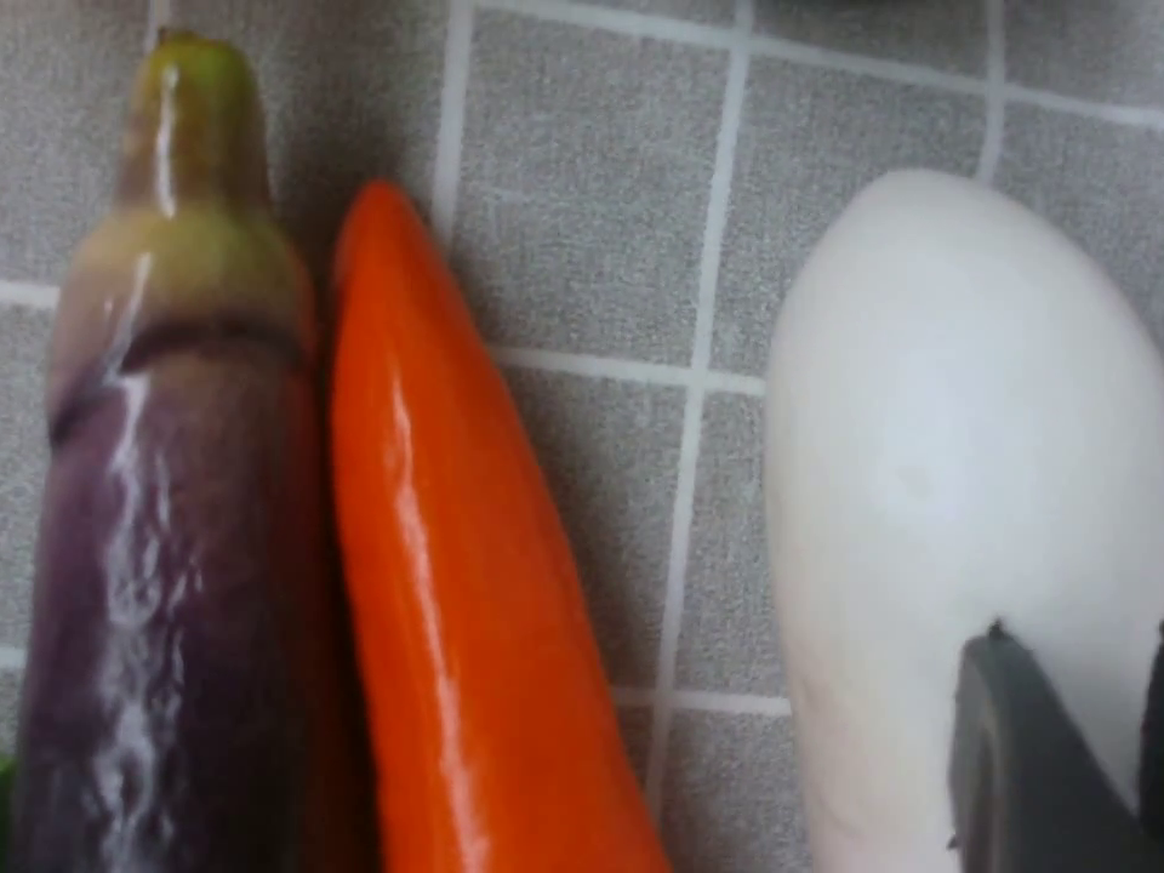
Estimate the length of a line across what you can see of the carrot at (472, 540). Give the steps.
Real size ≈ 2.5 cm
Endpoints: (345, 581), (557, 514)
Size in the image = sqrt((557 - 345)^2 + (581 - 514)^2) = 222 px
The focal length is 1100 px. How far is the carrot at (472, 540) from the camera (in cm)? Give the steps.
Depth = focal length * real size / size in the image = 1100 * 2.5 / 222 = 12.4 cm
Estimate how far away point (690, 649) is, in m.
0.161
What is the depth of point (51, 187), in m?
0.140
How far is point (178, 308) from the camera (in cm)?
11.4
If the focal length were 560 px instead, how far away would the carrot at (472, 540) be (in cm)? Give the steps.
Depth = focal length * real size / size in the image = 560 * 2.5 / 222 = 6.3 cm
